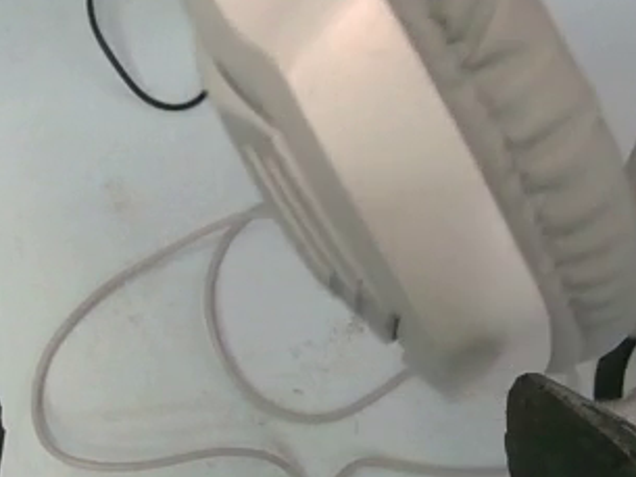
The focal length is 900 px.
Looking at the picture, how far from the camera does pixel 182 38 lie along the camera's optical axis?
20.39 inches

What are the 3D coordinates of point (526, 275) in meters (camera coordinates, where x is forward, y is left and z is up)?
(0.153, -0.035, -0.006)

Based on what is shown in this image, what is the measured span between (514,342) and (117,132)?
0.36m

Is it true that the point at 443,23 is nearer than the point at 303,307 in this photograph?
Yes

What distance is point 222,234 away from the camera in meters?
0.49

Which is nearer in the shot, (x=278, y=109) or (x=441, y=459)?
(x=278, y=109)

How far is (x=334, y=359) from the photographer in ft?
1.60

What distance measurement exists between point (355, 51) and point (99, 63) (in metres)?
0.38

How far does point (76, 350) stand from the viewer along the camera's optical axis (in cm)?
43.0

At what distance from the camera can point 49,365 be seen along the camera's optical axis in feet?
1.39

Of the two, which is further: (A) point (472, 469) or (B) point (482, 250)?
(A) point (472, 469)

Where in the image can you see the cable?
(197, 453)

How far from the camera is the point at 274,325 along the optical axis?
0.48 metres

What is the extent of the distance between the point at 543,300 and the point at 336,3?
0.199ft

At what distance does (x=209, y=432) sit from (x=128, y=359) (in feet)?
0.18

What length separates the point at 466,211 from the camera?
14.9 cm

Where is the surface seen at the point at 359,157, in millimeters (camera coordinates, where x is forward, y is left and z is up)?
(148, -6, 13)

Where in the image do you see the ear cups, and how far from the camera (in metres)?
(457, 94), 0.143 metres

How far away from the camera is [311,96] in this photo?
0.481 feet
